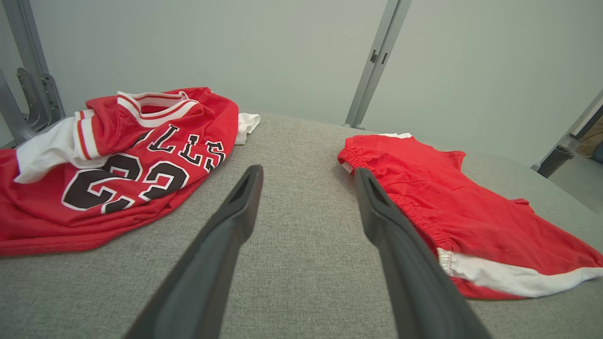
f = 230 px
Measured in 3D, the distance from the spot at <162, 219> to the spot at <231, 82> is 0.592 metres.
The distance between the lens and the spot at <162, 219> is 0.208 metres.
The estimated depth of the spot at <105, 246> from the camera is 0.179 metres.
